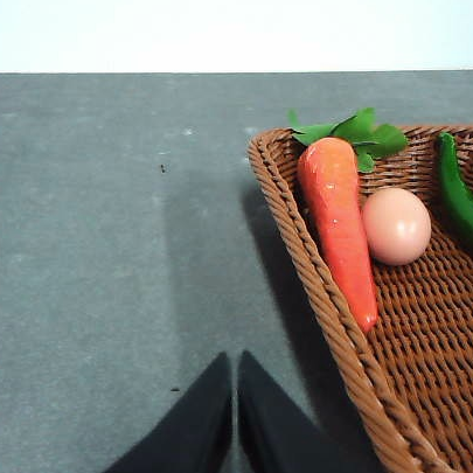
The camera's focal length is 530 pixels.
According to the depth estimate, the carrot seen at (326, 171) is 33.5 cm from the camera.
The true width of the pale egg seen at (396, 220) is 4.0 cm.
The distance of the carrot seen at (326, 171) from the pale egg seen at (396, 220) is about 5.3 cm.
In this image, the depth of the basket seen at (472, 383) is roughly 26.2 cm.
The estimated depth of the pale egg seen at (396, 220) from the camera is 31.9 cm.
